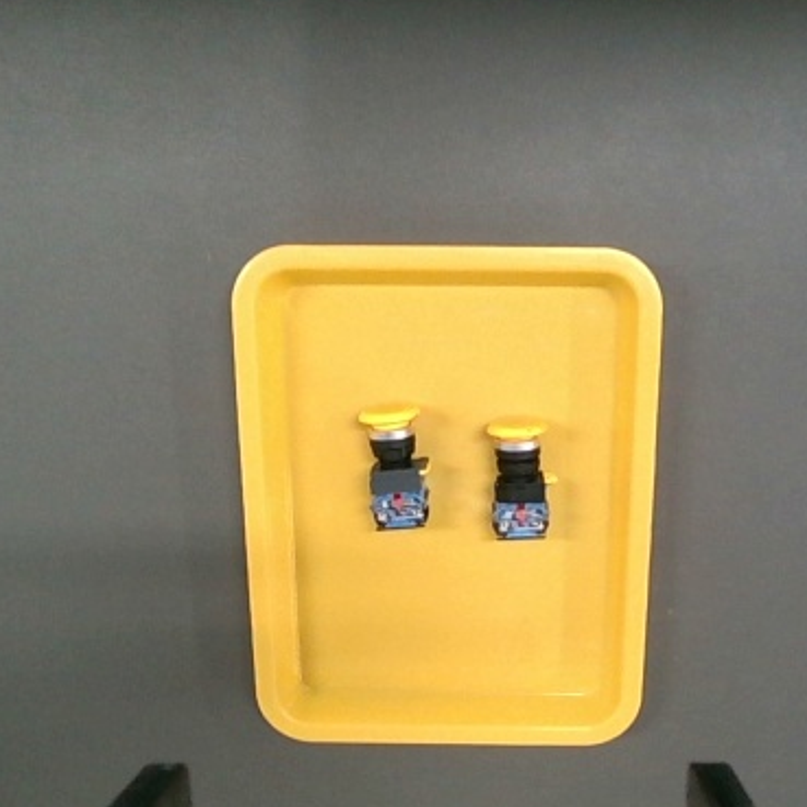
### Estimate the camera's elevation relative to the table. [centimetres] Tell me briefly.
The camera is at 56.1 cm.

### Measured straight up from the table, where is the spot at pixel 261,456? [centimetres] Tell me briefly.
Its height is 3.1 cm.

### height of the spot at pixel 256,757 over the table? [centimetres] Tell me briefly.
It's 0.0 cm up.

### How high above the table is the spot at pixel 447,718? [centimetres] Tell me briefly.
It's 2.1 cm up.

